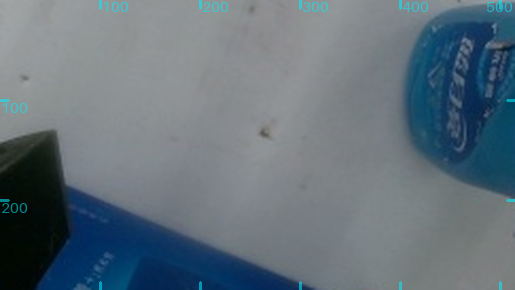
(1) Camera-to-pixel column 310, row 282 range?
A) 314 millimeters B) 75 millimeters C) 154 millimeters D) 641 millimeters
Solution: A
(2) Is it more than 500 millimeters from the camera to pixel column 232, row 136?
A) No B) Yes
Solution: A
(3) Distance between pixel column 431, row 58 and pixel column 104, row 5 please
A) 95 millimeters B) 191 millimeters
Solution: B
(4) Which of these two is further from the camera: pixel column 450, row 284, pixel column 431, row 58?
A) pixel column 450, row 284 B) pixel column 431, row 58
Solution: A
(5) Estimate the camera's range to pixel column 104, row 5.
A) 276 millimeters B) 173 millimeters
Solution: A
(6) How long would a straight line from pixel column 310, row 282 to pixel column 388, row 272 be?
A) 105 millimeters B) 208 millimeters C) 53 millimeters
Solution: C
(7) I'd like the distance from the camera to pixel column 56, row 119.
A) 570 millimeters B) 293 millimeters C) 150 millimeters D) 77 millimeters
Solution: B
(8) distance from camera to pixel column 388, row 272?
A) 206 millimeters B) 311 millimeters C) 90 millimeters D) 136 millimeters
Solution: B
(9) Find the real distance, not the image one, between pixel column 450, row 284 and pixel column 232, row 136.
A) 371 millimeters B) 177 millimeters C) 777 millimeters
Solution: B
